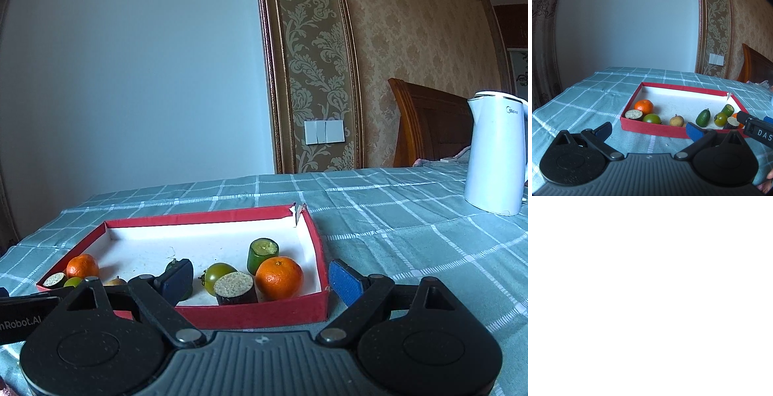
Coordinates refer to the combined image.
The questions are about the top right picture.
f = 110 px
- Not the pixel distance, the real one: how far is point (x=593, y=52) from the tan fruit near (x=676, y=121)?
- 86.5 cm
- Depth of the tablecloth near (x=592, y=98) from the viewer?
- 32.2 cm
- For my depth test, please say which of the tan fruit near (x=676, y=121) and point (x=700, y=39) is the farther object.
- point (x=700, y=39)
